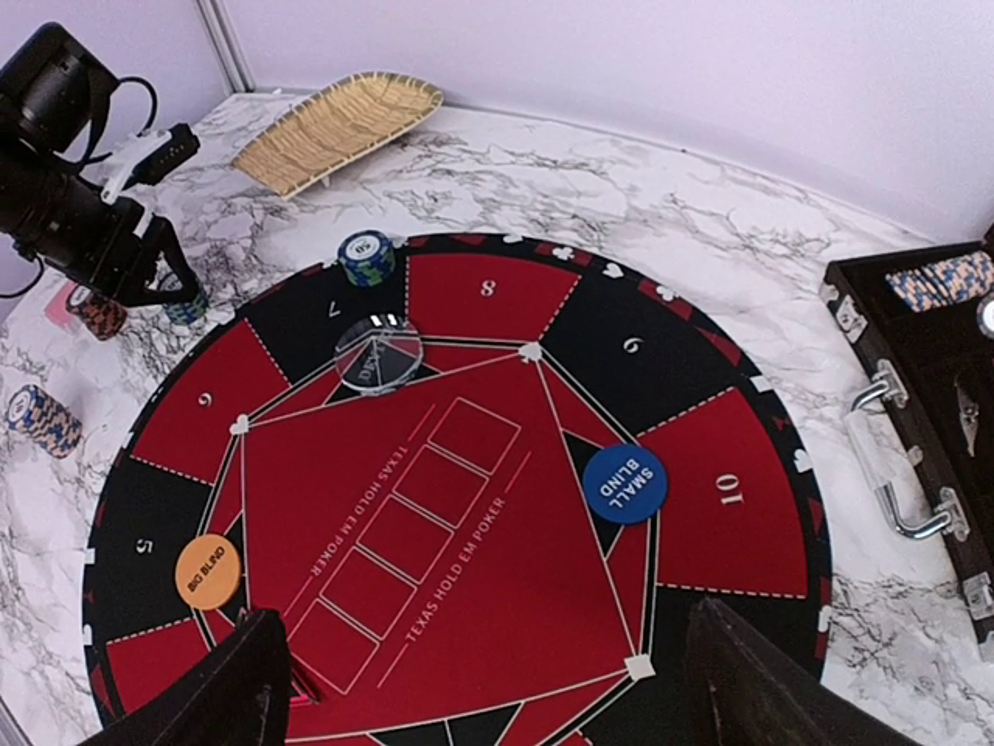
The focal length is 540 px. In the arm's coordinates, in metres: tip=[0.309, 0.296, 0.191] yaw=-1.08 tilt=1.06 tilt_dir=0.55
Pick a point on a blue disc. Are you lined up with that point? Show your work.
Blue disc: pixel (626, 482)
Spot straight below the gripper: (527, 673)
Error right in the image ≈ 0.060 m
Error up in the image ≈ 0.102 m
Image right, in the arm's axes = (cos(yaw), sin(yaw)) = (cos(-1.08), sin(-1.08)) = (0.471, -0.882)
Image up, in the arm's axes = (-sin(yaw), cos(yaw)) = (0.882, 0.471)
Move = error right * image right + error up * image up = 0.060 * (0.471, -0.882) + 0.102 * (0.882, 0.471) = (0.118, -0.005) m
New position = tip + move = (0.309, 0.296) + (0.118, -0.005) = (0.427, 0.291) m
Length of the move = sqrt(0.118^2 + (-0.005)^2) = 0.118 m
Lined up (within 0.02 m)? 0.118 >= 0.02, so no
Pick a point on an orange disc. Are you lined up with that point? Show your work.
Orange disc: pixel (208, 566)
Spot straight below the gripper: (527, 673)
Error right in the image ≈ -0.190 m
Error up in the image ≈ 0.054 m
Image right, in the arm's axes = (cos(yaw), sin(yaw)) = (cos(-1.08), sin(-1.08)) = (0.471, -0.882)
Image up, in the arm's axes = (-sin(yaw), cos(yaw)) = (0.882, 0.471)
Move = error right * image right + error up * image up = -0.190 * (0.471, -0.882) + 0.054 * (0.882, 0.471) = (-0.042, 0.193) m
New position = tip + move = (0.309, 0.296) + (-0.042, 0.193) = (0.267, 0.489) m
Length of the move = sqrt((-0.042)^2 + 0.193^2) = 0.198 m
Lined up (within 0.02 m)? 0.198 >= 0.02, so no
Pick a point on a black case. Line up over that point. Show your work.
Black case: pixel (937, 345)
Spot straight below the gripper: (527, 673)
Error right in the image ≈ 0.310 m
Error up in the image ≈ 0.164 m
Image right, in the arm's axes = (cos(yaw), sin(yaw)) = (cos(-1.08), sin(-1.08)) = (0.471, -0.882)
Image up, in the arm's axes = (-sin(yaw), cos(yaw)) = (0.882, 0.471)
Move = error right * image right + error up * image up = 0.310 * (0.471, -0.882) + 0.164 * (0.882, 0.471) = (0.291, -0.196) m
New position = tip + move = (0.309, 0.296) + (0.291, -0.196) = (0.600, 0.100) m
Length of the move = sqrt(0.291^2 + (-0.196)^2) = 0.351 m
Already lined up (within 0.02 m)? 0.351 >= 0.02, so no
